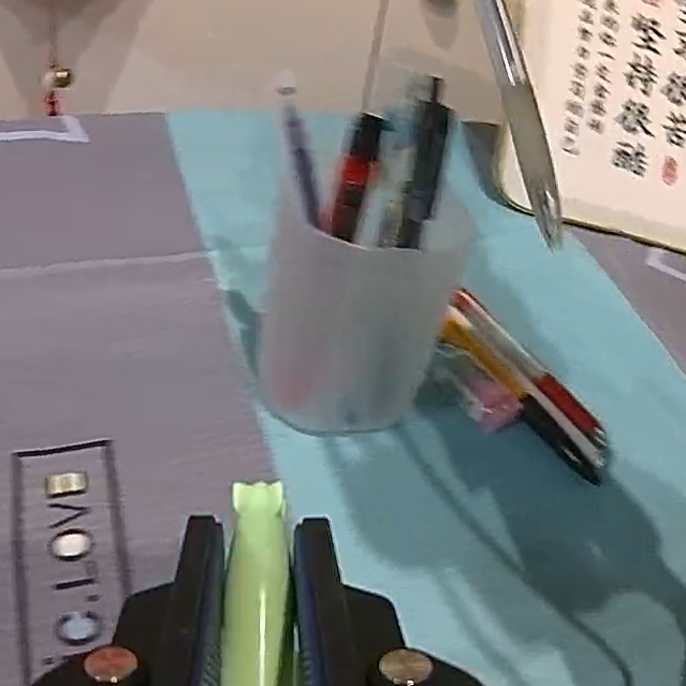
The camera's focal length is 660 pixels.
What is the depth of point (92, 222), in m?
0.362
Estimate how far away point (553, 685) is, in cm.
20.0
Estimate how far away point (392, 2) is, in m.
0.632
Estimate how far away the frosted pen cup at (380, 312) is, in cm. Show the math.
Real size: about 6.7 cm
Opposite edges: (265, 298), (442, 320)
Apparent size = sqrt((442 - 265)^2 + (320 - 298)^2) = 178 px
Depth = focal length * real size / apparent size = 660 * 6.7 / 178 = 24.8 cm
